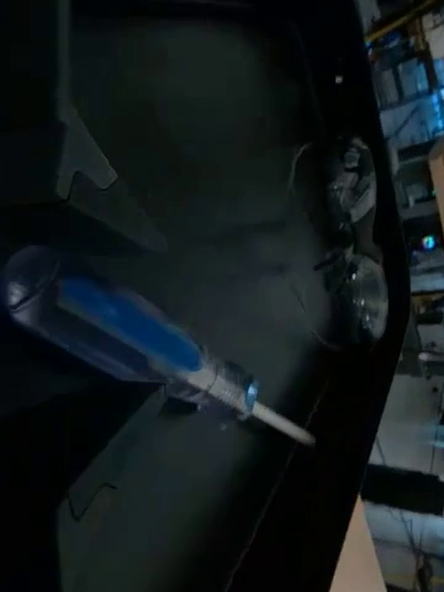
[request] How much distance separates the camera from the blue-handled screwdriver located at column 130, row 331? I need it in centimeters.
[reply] 11.2 cm
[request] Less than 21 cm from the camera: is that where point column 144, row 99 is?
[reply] Yes
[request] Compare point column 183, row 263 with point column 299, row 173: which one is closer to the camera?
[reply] Point column 183, row 263
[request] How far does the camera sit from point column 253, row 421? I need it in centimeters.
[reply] 19.1 cm
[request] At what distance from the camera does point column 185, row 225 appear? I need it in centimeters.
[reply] 16.2 cm
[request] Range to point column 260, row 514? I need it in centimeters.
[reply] 19.0 cm
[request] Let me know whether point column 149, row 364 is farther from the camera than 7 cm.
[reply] Yes
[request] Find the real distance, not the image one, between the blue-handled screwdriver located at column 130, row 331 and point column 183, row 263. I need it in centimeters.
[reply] 5.4 cm
